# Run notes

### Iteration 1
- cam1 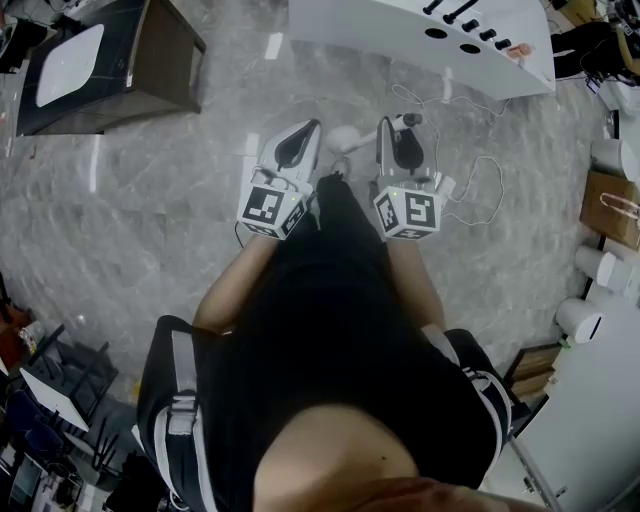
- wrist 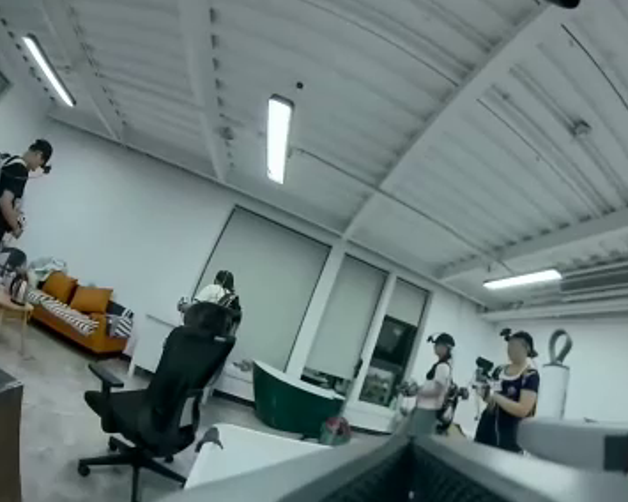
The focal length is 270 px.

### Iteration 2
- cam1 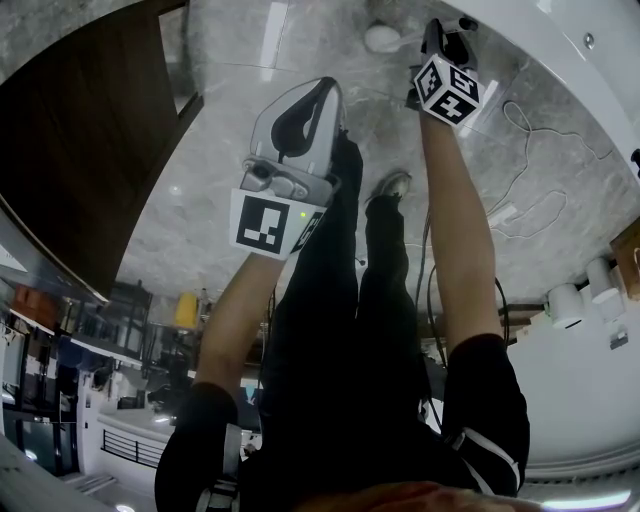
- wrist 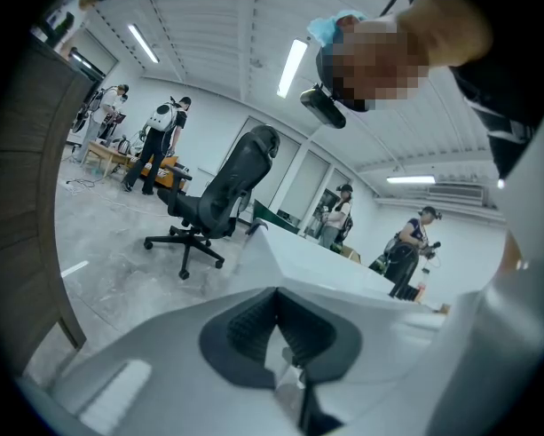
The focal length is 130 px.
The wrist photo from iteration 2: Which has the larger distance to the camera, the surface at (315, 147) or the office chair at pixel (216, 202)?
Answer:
the surface at (315, 147)
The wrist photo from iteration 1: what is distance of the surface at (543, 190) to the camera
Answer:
1.69 m
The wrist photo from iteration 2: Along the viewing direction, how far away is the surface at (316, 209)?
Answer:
3.56 m
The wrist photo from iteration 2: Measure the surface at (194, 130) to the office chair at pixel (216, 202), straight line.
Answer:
3.07 m
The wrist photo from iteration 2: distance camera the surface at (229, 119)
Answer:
2.73 m
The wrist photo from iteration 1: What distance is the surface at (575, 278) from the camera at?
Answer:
2.12 m
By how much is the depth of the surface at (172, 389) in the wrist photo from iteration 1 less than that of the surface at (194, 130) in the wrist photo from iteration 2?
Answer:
1.42 m
